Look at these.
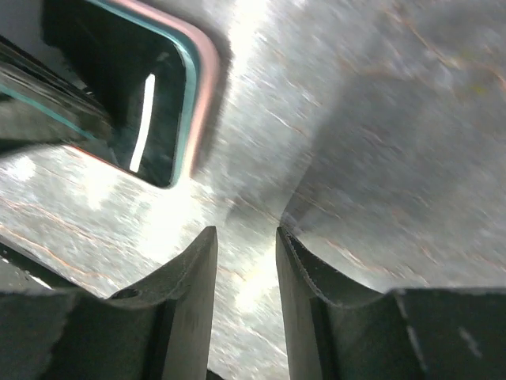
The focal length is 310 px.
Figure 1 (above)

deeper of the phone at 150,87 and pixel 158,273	phone at 150,87
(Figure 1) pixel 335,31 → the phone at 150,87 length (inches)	2.7
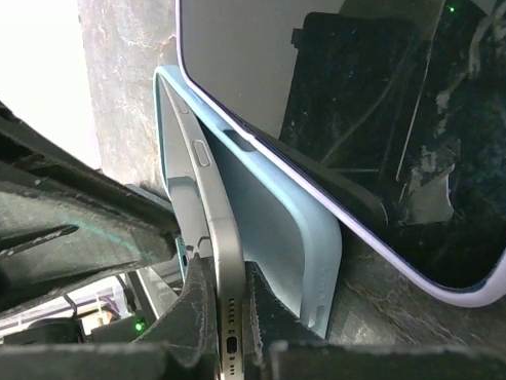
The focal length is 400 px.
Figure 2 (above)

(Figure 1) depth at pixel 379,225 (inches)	5.2
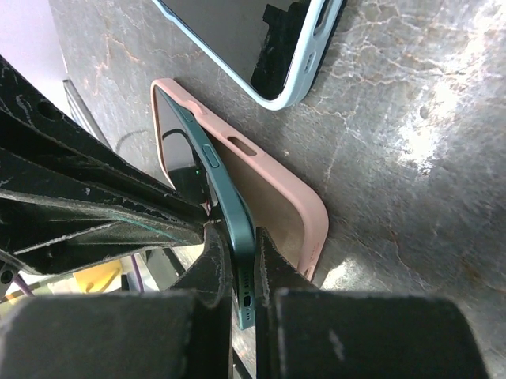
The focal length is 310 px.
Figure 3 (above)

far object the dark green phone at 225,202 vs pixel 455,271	dark green phone at 225,202
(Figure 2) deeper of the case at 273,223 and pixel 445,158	case at 273,223
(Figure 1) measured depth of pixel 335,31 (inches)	4.0
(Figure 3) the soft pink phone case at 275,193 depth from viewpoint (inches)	5.0
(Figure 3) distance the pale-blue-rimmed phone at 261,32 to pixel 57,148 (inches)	3.6
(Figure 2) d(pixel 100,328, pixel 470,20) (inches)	17.9
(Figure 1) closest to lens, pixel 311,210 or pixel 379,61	pixel 379,61
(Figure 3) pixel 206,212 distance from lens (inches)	5.9
